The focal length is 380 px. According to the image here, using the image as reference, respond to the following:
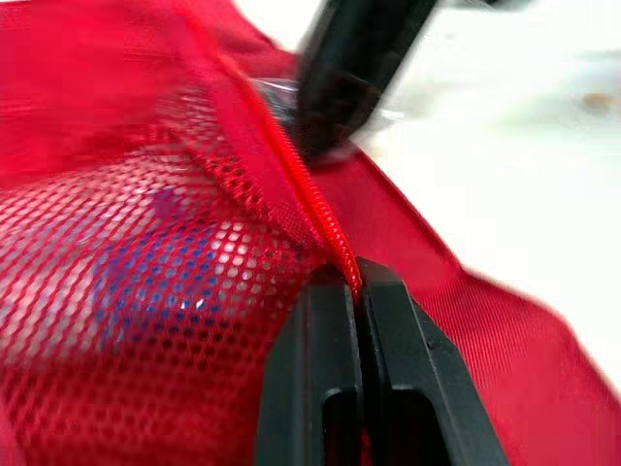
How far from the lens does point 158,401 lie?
8.3 cm

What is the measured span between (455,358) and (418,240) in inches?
2.48

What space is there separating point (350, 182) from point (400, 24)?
54 mm

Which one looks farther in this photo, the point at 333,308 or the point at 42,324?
the point at 42,324

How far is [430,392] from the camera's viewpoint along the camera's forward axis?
0.057 metres

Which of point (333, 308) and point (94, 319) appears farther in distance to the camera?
point (94, 319)

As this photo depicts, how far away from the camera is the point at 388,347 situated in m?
0.062

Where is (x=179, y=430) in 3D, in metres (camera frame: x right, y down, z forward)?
(-0.028, 0.042, 0.081)

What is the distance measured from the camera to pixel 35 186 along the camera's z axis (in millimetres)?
118

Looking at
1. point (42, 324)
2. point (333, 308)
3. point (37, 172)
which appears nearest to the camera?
point (333, 308)

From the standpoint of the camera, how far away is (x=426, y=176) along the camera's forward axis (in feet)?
0.458

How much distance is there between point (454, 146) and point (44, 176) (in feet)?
0.477

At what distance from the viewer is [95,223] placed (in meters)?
0.109

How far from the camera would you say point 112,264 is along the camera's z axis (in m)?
0.101

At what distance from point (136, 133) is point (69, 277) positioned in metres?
0.054

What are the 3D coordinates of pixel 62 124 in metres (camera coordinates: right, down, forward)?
(-0.089, -0.039, 0.134)

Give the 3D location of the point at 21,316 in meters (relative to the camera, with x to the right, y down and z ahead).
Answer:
(-0.071, 0.020, 0.092)

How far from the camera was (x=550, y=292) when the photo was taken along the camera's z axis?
0.348ft

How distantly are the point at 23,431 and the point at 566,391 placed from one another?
0.125m

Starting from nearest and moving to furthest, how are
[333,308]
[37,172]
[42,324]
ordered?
1. [333,308]
2. [42,324]
3. [37,172]

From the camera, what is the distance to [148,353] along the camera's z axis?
8.8 cm

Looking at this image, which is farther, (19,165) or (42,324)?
(19,165)

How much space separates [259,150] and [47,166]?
0.073 meters
